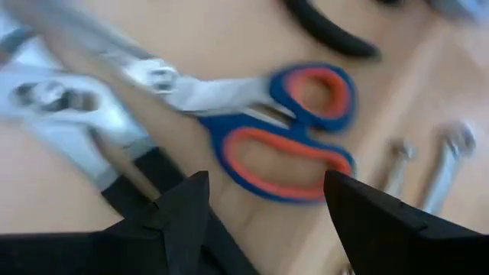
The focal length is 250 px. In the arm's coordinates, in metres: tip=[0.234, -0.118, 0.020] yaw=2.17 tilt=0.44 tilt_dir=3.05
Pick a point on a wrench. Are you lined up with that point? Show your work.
Wrench: at (457, 138)
Going straight down, the gripper lands at: (251, 174)
Error right in the image ≈ 0.166 m
Error up in the image ≈ 0.019 m
Image right, in the arm's axes = (cos(yaw), sin(yaw)) = (cos(2.17), sin(2.17)) = (-0.564, 0.826)
Image up, in the arm's axes = (-sin(yaw), cos(yaw)) = (-0.826, -0.564)
Move = error right · image right + error up · image up = 0.166 · (-0.564, 0.826) + 0.019 · (-0.826, -0.564) = (-0.109, 0.126) m
Goal = tip + move = (0.234, -0.118) + (-0.109, 0.126) = (0.125, 0.008) m
Length of the move = √((-0.109)² + 0.126²) = 0.167 m
Lined up (within 0.02 m)? 0.167 ≥ 0.02, so no
